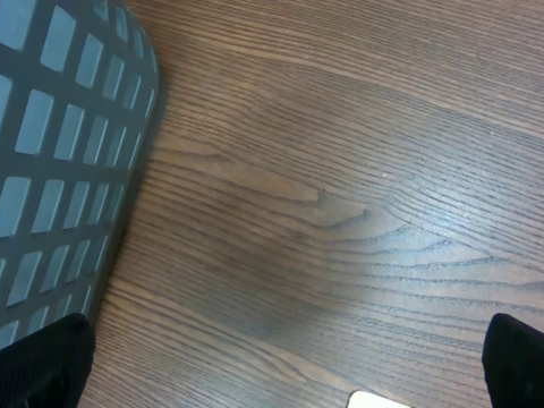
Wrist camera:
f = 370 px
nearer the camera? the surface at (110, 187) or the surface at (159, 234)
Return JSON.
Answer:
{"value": "surface at (110, 187)"}
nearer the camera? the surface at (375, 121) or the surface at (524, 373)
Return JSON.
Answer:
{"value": "surface at (524, 373)"}
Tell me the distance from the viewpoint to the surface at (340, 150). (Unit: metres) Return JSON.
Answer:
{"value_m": 0.277}
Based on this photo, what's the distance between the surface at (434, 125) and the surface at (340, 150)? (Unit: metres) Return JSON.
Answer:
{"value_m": 0.071}
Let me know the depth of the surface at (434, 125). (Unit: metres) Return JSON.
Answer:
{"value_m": 0.267}
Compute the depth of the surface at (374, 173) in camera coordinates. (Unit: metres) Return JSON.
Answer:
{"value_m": 0.273}
